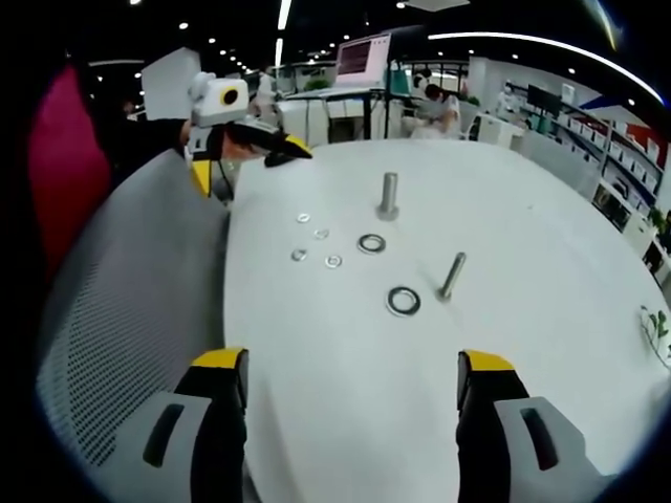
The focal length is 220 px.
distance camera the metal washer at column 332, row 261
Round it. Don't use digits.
Twenty-six centimetres
